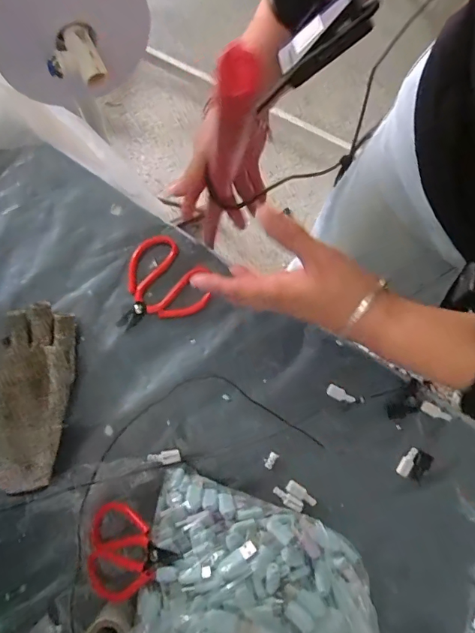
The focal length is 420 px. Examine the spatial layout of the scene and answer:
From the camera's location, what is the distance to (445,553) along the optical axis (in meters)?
0.441

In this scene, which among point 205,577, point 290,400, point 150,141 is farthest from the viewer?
point 150,141

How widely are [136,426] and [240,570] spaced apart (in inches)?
6.78

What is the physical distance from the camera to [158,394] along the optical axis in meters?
0.452

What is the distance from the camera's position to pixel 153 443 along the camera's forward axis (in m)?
0.436

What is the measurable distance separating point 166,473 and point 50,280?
0.818 feet

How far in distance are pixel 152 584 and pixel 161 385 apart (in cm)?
18.3

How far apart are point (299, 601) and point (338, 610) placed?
3.2 centimetres

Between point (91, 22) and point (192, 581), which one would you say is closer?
point (192, 581)

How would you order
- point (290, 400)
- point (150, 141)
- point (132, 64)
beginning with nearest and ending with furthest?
point (290, 400), point (132, 64), point (150, 141)

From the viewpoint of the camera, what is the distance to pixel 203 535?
1.203 ft

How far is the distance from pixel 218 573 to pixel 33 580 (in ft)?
0.636

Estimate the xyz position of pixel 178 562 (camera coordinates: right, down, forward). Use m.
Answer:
(-0.052, 0.213, 0.361)

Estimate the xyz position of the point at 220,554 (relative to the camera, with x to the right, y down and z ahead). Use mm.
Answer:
(-15, 203, 357)

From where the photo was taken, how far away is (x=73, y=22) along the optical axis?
46.5cm

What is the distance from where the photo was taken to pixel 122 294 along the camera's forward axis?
0.474 metres

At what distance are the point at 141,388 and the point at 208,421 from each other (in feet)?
0.266

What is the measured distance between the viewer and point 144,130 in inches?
54.90

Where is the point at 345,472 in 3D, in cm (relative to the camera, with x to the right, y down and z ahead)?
(11.6, 16.8, 45.6)

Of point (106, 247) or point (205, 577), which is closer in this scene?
point (205, 577)

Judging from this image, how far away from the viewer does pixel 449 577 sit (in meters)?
0.436

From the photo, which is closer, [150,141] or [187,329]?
[187,329]

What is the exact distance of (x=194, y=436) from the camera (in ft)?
1.467
